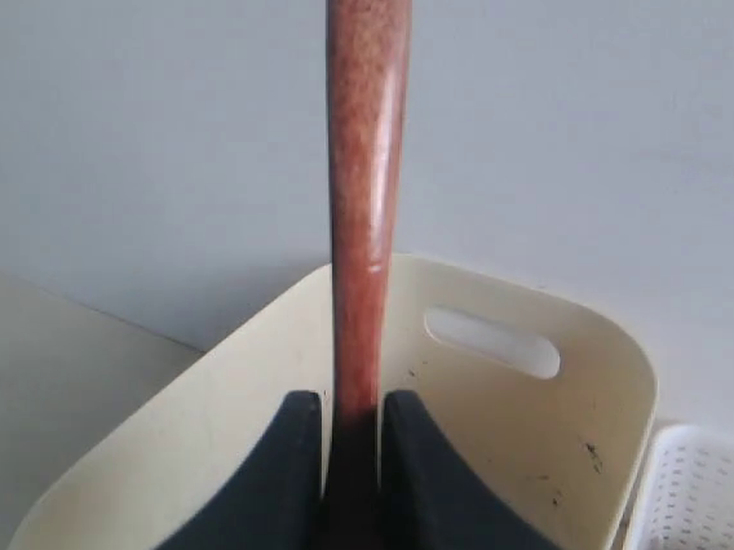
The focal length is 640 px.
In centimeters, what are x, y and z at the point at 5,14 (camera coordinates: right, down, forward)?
(-24.6, -17.7, 42.7)

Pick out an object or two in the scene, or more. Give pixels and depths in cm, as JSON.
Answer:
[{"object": "brown wooden spoon", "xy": [366, 169], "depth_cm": 8.6}]

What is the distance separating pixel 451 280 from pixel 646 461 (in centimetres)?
12.2

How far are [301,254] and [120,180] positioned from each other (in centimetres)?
15.8

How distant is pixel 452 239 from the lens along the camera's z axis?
33.1 centimetres

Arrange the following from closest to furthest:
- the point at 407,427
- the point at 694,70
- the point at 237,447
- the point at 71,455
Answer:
the point at 407,427 < the point at 694,70 < the point at 237,447 < the point at 71,455

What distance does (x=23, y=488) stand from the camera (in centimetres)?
40.9

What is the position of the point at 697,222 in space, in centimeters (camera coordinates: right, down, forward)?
(13.5, -2.2, 26.7)

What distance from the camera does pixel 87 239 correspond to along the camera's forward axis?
516mm

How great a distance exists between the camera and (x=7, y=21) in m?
0.430

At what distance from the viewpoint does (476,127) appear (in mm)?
294

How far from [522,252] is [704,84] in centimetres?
10.6

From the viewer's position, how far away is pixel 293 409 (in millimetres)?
106

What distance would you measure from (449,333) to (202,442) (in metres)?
0.145

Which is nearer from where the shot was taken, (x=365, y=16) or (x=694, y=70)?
(x=365, y=16)

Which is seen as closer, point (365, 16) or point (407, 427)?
point (365, 16)

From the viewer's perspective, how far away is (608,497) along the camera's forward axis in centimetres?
31.4

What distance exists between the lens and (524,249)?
0.313m
